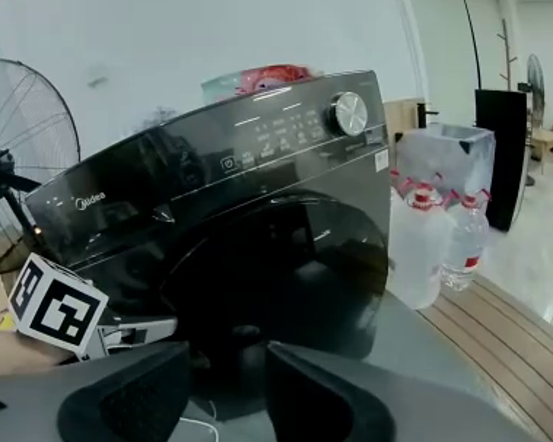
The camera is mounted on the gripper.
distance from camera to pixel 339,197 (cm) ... 36.6
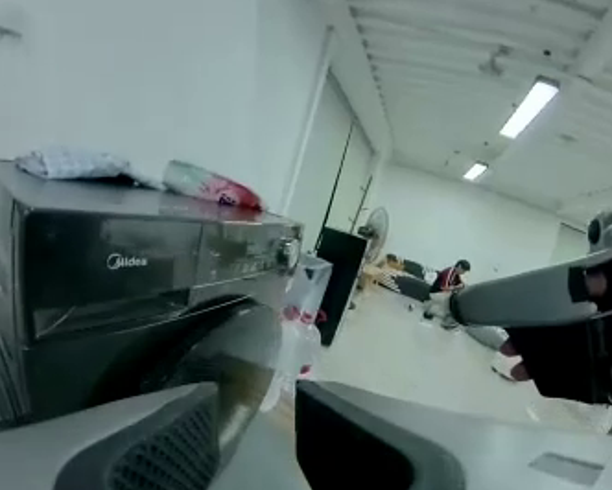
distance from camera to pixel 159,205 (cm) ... 33.2
